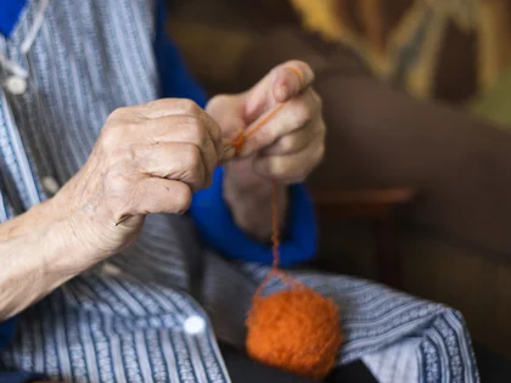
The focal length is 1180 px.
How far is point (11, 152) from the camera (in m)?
1.01
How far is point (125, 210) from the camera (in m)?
0.87
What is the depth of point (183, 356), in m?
0.97
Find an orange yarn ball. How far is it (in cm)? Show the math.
Position in the image: (295, 332)
Endpoints: (250, 314), (337, 348)
Size in pixels = √((337 − 250)² + (348 − 314)²) = 93 px
Actual size ≈ 8.0 cm
Depth = focal length × actual size ÷ size in pixels = 1180 × 8.0 ÷ 93 = 101.5 cm
